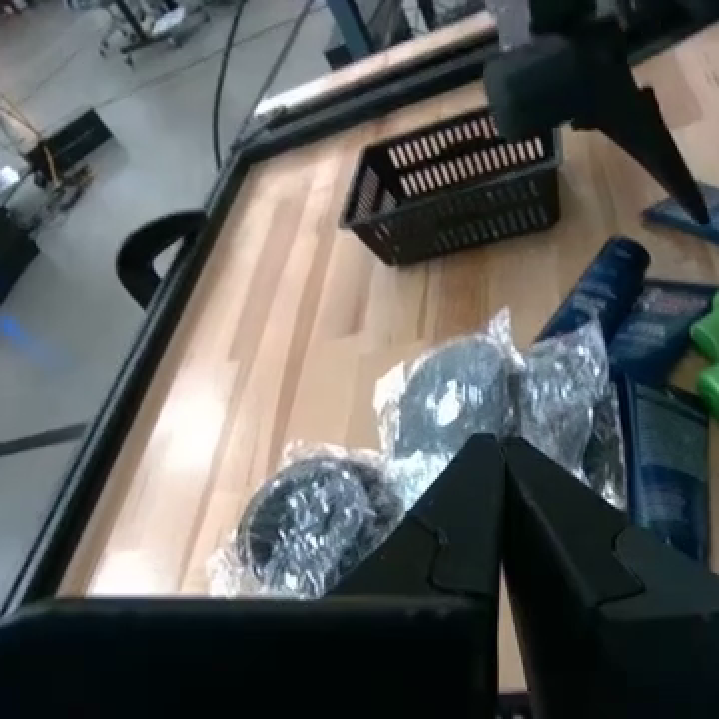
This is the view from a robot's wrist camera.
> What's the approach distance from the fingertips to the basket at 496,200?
Around 33.3 cm to go.
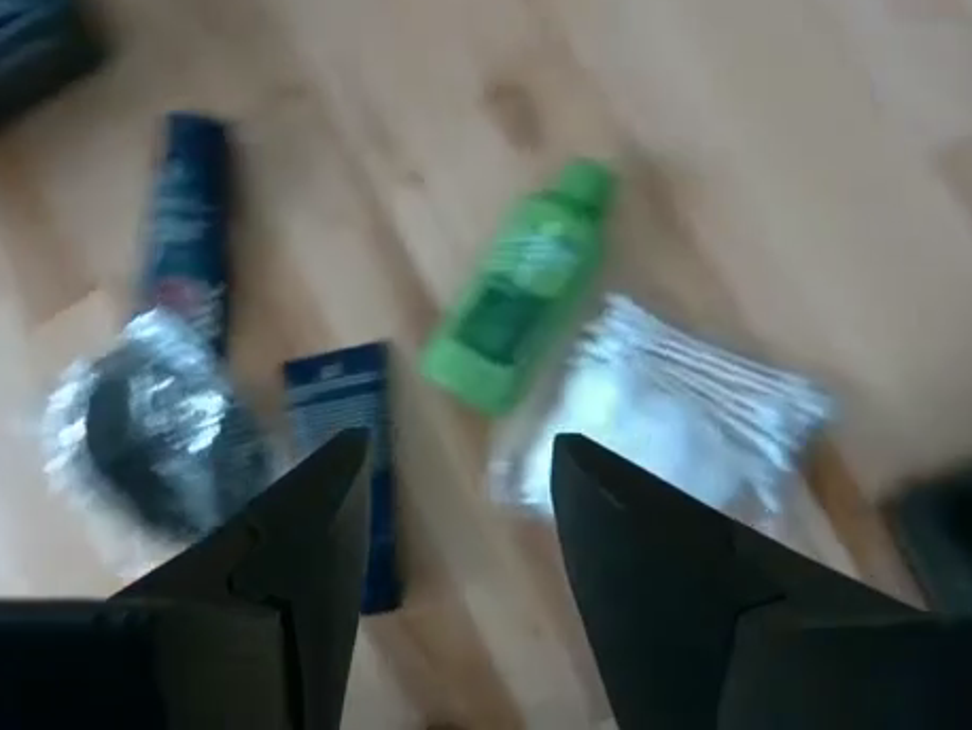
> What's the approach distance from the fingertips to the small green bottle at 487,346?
Around 13.9 cm to go.
